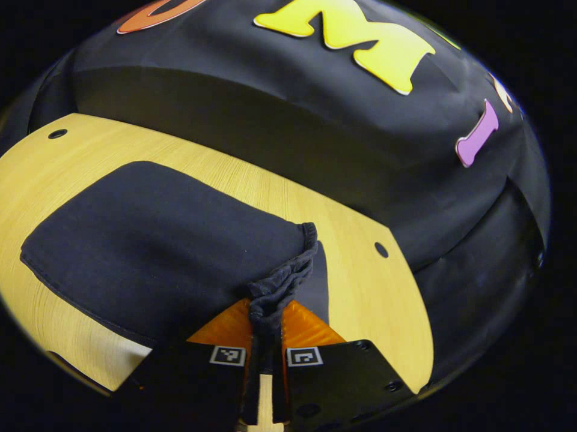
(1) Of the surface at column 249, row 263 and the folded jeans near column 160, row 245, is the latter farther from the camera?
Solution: No.
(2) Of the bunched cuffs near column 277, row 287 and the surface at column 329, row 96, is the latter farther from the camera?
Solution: Yes.
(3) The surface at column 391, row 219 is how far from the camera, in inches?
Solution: 19.0 in from the camera.
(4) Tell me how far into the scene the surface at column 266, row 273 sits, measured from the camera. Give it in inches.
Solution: 6.7 in from the camera.
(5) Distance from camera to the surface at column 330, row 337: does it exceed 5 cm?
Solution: Yes.
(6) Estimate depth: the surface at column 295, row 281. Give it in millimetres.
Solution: Looks like 163 mm.
